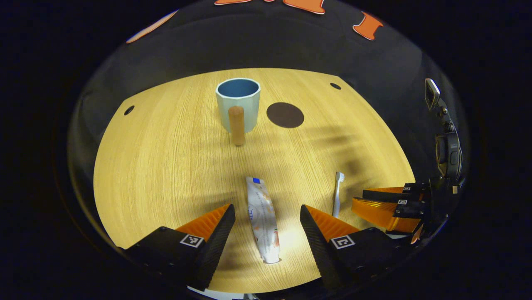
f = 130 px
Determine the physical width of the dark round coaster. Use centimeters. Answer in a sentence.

Side to side, the width of the dark round coaster is about 9.1 centimetres.

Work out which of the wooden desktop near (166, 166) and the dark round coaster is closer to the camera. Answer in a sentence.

Between the wooden desktop and the dark round coaster, the lens is nearest to the wooden desktop.

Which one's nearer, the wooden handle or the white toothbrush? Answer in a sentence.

Checking the wooden handle against the white toothbrush, the one with less depth is the wooden handle.

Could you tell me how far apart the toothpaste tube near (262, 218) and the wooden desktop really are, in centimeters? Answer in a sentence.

Measured point to point, the toothpaste tube and the wooden desktop are 20.3 centimetres apart.

